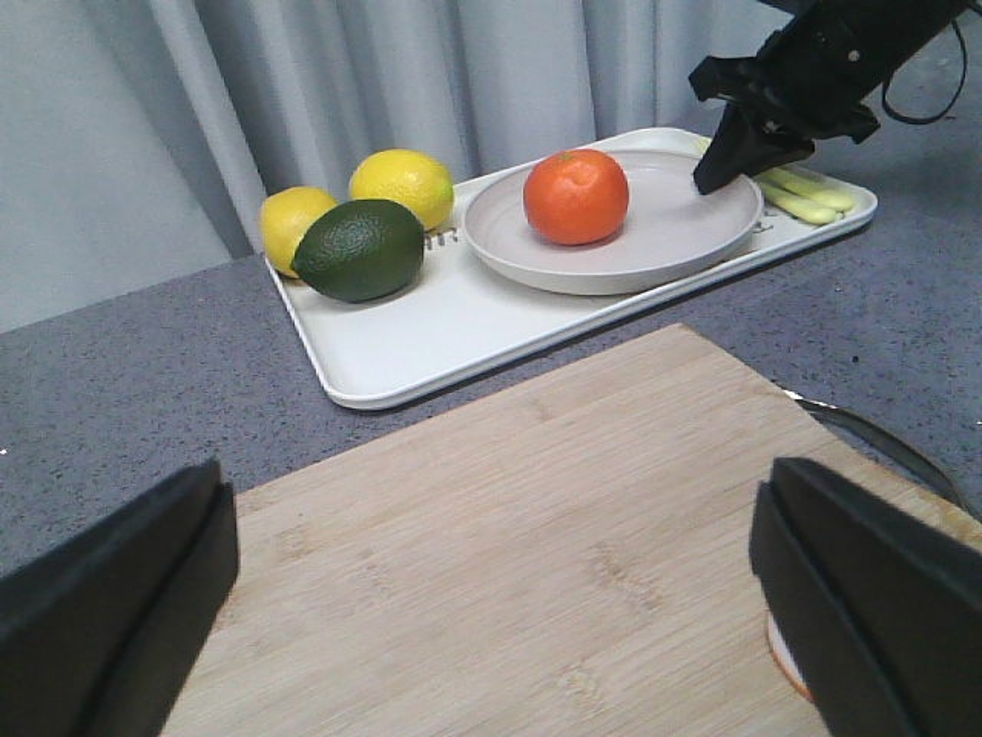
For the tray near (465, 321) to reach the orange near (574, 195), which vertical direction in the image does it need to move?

up

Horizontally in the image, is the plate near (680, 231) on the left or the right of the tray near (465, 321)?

right

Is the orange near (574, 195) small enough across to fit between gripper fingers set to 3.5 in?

yes

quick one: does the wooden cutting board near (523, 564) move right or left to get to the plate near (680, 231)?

right

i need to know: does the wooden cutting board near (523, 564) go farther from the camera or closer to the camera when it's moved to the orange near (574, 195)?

farther

